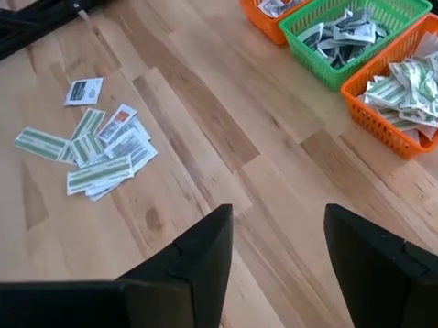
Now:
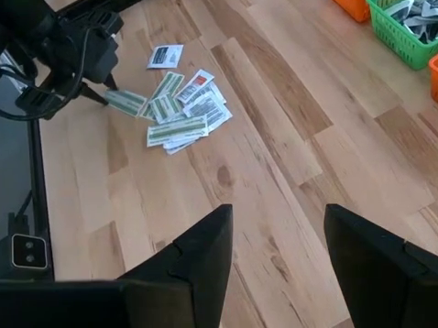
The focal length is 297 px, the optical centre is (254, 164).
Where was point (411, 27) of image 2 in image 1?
[325, 51]
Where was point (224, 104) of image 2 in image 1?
[149, 141]
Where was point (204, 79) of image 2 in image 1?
[127, 114]
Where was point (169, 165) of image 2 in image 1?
[94, 213]
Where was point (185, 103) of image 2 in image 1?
[107, 143]
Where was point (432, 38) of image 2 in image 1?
[345, 60]
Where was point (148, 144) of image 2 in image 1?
[69, 192]
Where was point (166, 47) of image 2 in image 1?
[84, 81]
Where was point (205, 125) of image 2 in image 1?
[130, 165]
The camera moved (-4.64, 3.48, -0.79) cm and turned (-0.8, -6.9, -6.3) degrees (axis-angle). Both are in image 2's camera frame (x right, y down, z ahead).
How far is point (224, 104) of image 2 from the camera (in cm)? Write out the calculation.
Same point in image 1: (149, 141)
Lens distortion: small
Without the rotation = (149, 141) rotated by (0.8, 6.9, 6.3) degrees = (191, 129)
Disparity in x = 191 - 224 = -33 px
Pixels from centre = 191 - 254 = -63 px
Depth = (focal length · move right - pixels from centre · move ahead) / disparity = (297 · (-4.64) - (-63) · (-0.79)) / (-33) = (-1378.08 - 49.77) / (-33) = -1427.85 / (-33) = 43.3 cm
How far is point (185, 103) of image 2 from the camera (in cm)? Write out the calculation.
Same point in image 1: (107, 143)
Lens distortion: small
Without the rotation = (107, 143) rotated by (0.8, 6.9, 6.3) degrees = (152, 127)
Disparity in x = 152 - 185 = -33 px
Pixels from centre = 152 - 254 = -102 px
Depth = (focal length · move right - pixels from centre · move ahead) / disparity = (297 · (-4.64) - (-102) · (-0.79)) / (-33) = (-1378.08 - 80.58) / (-33) = -1458.66 / (-33) = 44.2 cm
